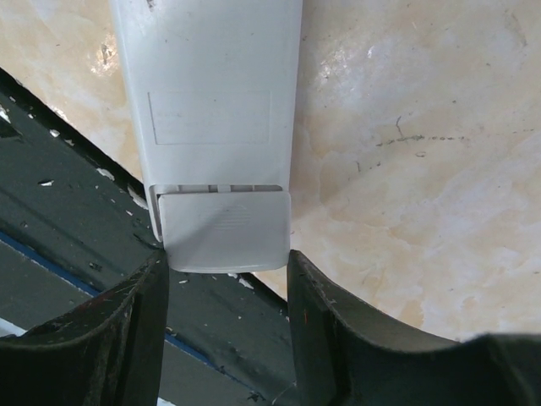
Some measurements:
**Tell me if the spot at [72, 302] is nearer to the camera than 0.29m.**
yes

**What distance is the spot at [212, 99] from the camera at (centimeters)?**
11.4

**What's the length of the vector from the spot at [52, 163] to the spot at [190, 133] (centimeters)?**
6.5

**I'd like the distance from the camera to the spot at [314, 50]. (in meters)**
0.123

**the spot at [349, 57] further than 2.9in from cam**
yes

